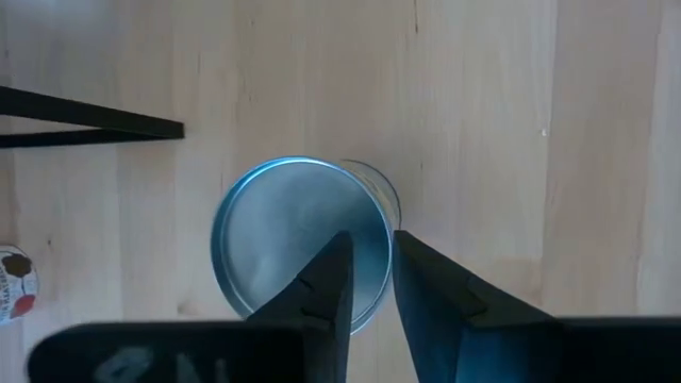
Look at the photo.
### Estimate how far the can at <17, 267> sits to the left or right of the gripper tips. I need it in inches. Format: JSON Count right as positive.
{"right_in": -10.2}

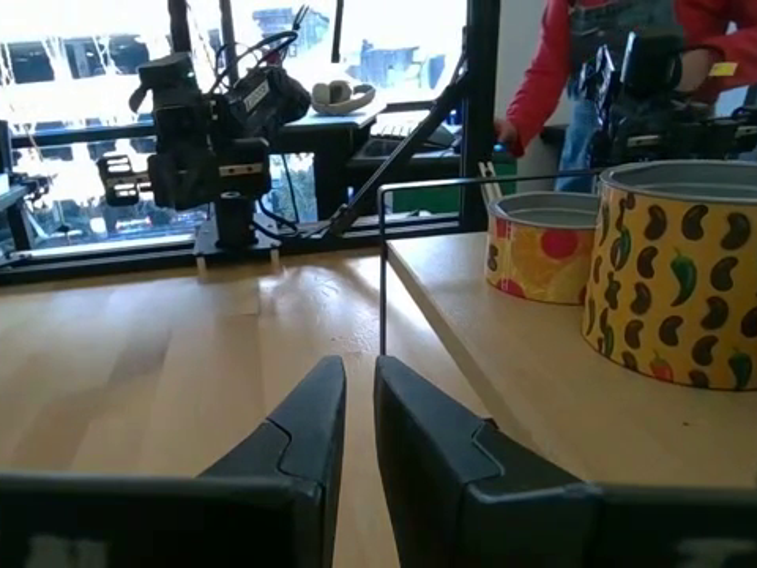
### Estimate how far the can at <541, 239> sits to the left or right of the gripper tips. I need it in inches. Format: JSON Count right as positive.
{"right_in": 3.4}

